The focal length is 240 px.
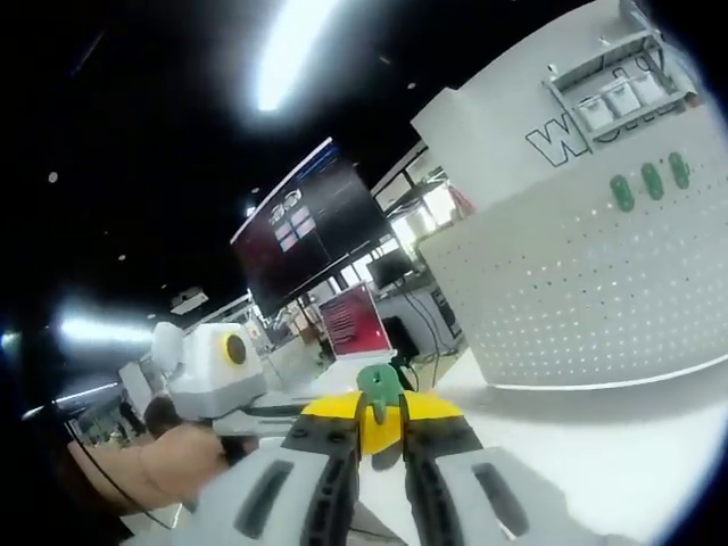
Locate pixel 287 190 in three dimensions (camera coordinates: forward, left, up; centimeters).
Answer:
(69.2, 29.3, 28.6)

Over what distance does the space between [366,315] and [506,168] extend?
2.460m

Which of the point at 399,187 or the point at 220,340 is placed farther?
the point at 399,187

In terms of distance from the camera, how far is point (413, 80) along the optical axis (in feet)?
6.287

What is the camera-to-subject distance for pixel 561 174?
0.215 meters

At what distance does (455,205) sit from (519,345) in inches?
101.96

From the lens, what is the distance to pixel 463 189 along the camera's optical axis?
2.646 meters

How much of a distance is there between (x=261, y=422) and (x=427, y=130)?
3.242 m

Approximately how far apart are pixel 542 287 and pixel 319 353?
4.748 meters

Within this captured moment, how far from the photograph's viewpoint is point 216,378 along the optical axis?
12.2 centimetres

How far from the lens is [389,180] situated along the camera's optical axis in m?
4.332

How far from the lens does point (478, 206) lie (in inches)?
102.65

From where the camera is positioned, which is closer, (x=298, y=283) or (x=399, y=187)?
(x=298, y=283)

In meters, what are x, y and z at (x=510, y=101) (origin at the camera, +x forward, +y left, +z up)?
(1.799, -1.436, 1.954)

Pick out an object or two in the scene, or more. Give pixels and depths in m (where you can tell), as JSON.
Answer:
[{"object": "plate", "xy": [592, 273]}, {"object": "dark monitor", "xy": [313, 222], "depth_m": 0.686}, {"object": "red screen", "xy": [355, 324], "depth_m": 0.819}]

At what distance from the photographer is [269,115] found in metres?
1.650

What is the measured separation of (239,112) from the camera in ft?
4.596

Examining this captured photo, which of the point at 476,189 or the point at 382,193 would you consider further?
the point at 382,193
